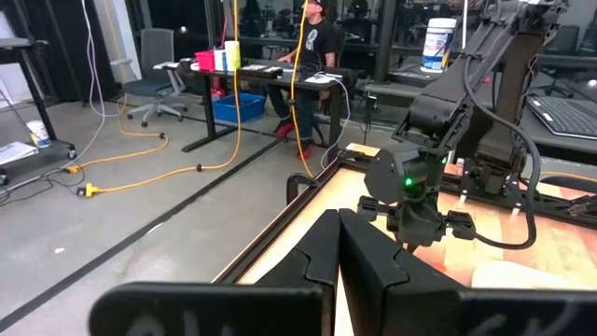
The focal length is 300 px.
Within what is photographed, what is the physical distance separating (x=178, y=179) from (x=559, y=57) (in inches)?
140.20

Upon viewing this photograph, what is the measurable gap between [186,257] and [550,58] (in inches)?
138.72

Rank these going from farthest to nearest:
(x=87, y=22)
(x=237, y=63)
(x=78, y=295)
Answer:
(x=87, y=22) → (x=237, y=63) → (x=78, y=295)

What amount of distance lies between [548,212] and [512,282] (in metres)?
0.256

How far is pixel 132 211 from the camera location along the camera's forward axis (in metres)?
2.005

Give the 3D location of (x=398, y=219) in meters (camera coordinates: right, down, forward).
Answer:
(0.153, 0.076, 0.473)

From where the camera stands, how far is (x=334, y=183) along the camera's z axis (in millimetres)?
758

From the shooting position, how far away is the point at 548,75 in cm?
284.8

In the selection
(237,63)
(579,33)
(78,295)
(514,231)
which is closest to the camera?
(514,231)

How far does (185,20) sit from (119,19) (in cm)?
84.6

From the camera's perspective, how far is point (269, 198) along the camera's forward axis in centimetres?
214.4

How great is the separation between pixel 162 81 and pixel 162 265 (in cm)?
255.9

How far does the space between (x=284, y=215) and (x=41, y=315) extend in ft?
4.695

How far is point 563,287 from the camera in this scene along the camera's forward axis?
46.8 cm

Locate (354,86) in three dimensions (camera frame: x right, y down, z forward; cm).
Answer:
(38.3, -61.7, 219.7)

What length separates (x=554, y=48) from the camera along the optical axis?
9.065 feet

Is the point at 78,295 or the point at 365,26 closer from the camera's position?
the point at 78,295

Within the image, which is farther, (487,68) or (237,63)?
(237,63)

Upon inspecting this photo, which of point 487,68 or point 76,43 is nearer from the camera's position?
point 487,68

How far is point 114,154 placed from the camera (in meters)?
2.747

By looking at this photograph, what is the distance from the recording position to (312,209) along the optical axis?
25.86 inches

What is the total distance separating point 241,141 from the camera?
10.029ft

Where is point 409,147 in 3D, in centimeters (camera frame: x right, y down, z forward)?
(15.1, -3.4, 42.1)
